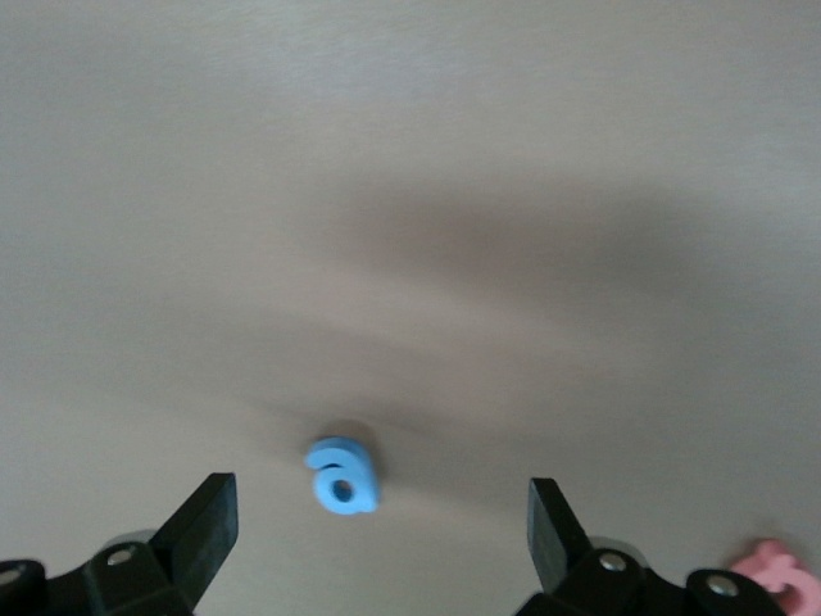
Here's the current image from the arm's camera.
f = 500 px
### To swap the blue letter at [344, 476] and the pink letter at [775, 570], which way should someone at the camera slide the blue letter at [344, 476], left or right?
right

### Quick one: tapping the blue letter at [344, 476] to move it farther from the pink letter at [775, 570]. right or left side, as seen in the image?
right

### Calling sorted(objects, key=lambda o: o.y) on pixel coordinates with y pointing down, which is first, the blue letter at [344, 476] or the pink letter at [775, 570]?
the blue letter

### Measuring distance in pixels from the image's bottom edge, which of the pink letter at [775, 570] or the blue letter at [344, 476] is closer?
the pink letter

